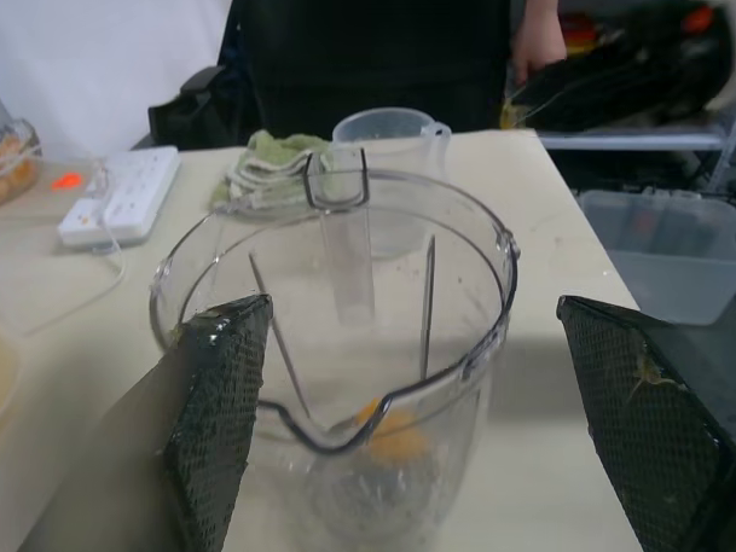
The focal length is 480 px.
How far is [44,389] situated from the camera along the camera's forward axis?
14.47 inches

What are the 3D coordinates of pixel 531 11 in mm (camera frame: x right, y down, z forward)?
(273, -443, 786)

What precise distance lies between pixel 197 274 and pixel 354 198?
0.262 ft

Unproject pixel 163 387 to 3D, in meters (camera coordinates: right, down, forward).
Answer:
(-0.027, 0.015, 0.065)

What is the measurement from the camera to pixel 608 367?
0.265 ft

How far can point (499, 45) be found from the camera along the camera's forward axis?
773 mm

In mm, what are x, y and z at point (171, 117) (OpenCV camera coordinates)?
(-408, -330, 993)

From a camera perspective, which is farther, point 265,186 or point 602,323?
point 265,186

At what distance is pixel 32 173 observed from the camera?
0.62 m

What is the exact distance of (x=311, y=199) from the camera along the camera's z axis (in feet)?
0.73

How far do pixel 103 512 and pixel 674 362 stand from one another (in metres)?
0.08

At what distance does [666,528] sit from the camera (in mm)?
65

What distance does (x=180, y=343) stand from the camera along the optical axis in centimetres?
7.5

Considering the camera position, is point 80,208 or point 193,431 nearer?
point 193,431

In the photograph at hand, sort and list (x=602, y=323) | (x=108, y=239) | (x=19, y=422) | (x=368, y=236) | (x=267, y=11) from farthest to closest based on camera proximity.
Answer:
(x=267, y=11) → (x=108, y=239) → (x=19, y=422) → (x=368, y=236) → (x=602, y=323)

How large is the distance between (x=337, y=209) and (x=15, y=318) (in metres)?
0.37

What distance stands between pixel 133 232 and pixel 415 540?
0.41 meters

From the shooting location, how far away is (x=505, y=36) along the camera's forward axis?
2.543 ft

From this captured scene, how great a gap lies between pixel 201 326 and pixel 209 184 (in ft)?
1.83

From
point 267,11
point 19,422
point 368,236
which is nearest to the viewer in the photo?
point 368,236

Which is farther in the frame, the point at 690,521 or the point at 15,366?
the point at 15,366

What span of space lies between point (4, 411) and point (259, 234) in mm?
283

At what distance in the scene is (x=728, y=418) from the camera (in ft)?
0.19
